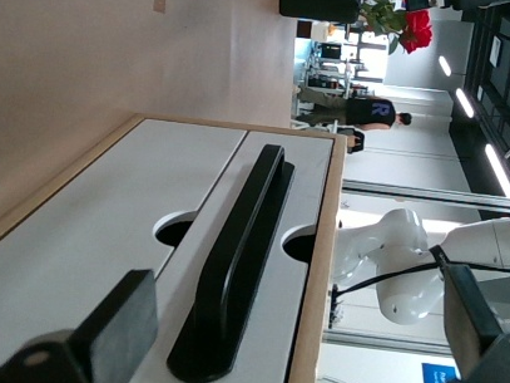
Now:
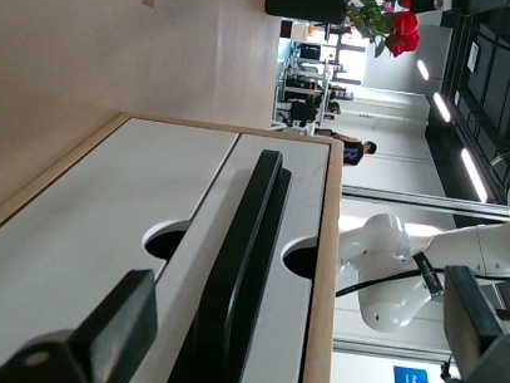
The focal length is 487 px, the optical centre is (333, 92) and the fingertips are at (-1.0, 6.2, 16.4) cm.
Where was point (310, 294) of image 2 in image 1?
[305, 276]
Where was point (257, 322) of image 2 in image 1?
[255, 300]
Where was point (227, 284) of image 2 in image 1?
[223, 265]
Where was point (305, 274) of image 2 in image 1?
[302, 258]
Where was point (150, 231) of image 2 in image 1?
[161, 221]
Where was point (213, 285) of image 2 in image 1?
[211, 266]
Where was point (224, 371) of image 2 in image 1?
[222, 342]
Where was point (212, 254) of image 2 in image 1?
[212, 240]
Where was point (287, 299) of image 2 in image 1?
[284, 281]
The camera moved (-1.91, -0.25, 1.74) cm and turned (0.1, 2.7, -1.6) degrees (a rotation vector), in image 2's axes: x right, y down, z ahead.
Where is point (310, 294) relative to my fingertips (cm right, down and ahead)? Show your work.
Match in image 1: (305, 276)
Lens distortion: small
Without the rotation = (305, 276) rotated by (-0.1, -2.7, 1.6) degrees = (277, 277)
Disparity in x = 277 - 310 = -33 px
Pixels from centre = 277 - 333 = -56 px
Depth = (focal length × move right - pixels from centre × move ahead) / disparity = (487 × (-1.91) - (-56) × 1.74) / (-33) = (-930.17 - (-97.44)) / (-33) = -832.73 / (-33) = 25.2 cm
Right of the camera = (x - centre x) × depth / focal length = (310 - 333) × 25.2 / 487 = -1.2 cm
Down from the camera = (y - centre y) × depth / focal length = (294 - 92) × 25.2 / 487 = 10.5 cm
Offset = (right, down, depth) - fingertips = (-1.2, 10.5, 25.2) - (-1.0, 6.2, 16.4) = (-0.2, 4.3, 8.8) cm
Between the fingers? no
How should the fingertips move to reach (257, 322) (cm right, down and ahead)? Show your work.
Match in image 1: (255, 300)
Lens distortion: small
Without the rotation = (255, 300) rotated by (-0.1, -2.7, 1.6) degrees = (225, 300)
Disparity in x = 225 - 257 = -32 px
Pixels from centre = 225 - 333 = -108 px
Depth = (focal length × move right - pixels from centre × move ahead) / disparity = (487 × (-1.91) - (-108) × 1.74) / (-32) = (-930.17 - (-187.92)) / (-32) = -742.25 / (-32) = 23.2 cm
Right of the camera = (x - centre x) × depth / focal length = (257 - 333) × 23.2 / 487 = -3.6 cm
Down from the camera = (y - centre y) × depth / focal length = (322 - 92) × 23.2 / 487 = 11.0 cm
Offset = (right, down, depth) - fingertips = (-3.6, 11.0, 23.2) - (-1.0, 6.2, 16.4) = (-2.6, 4.8, 6.8) cm
Between the fingers? no
